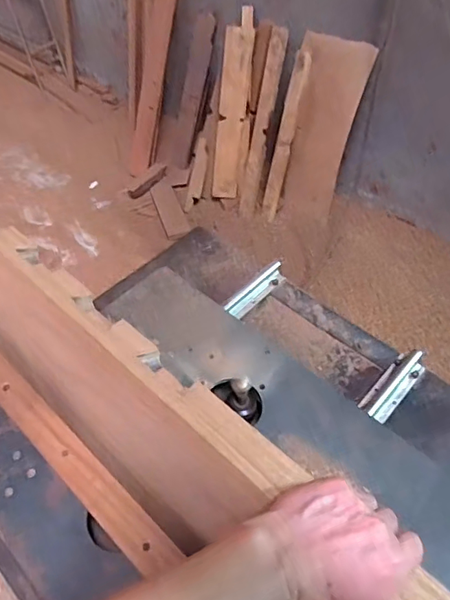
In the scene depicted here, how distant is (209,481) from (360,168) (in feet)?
5.109

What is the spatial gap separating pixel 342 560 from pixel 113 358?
0.275m

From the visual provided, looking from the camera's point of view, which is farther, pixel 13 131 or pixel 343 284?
pixel 13 131

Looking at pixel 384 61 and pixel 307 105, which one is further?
pixel 307 105

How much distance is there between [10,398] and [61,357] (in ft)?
0.246

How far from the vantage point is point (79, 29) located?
235.3 cm

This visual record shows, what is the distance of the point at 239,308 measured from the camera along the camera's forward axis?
2.579 feet

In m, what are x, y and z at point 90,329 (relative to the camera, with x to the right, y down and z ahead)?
(-0.140, 0.031, 0.506)

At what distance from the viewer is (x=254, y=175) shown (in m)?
1.898

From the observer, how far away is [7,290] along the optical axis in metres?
0.595

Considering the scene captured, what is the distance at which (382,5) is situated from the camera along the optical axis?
4.538ft

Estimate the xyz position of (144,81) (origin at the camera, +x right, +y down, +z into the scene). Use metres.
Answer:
(-0.336, -0.916, 2.022)

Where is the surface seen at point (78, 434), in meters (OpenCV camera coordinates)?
(-0.170, 0.155, 0.564)

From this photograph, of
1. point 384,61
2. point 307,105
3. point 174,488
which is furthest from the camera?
point 307,105

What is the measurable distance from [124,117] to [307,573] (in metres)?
2.330

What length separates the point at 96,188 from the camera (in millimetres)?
2122

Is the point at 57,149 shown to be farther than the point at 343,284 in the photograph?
Yes

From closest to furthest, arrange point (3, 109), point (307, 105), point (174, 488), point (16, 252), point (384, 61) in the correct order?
1. point (174, 488)
2. point (16, 252)
3. point (384, 61)
4. point (307, 105)
5. point (3, 109)

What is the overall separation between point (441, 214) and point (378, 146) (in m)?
0.343

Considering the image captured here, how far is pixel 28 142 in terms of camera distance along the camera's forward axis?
2.324m

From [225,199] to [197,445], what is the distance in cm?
162.8

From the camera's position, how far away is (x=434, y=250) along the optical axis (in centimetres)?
177.8

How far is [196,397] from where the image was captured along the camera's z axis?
47.0cm
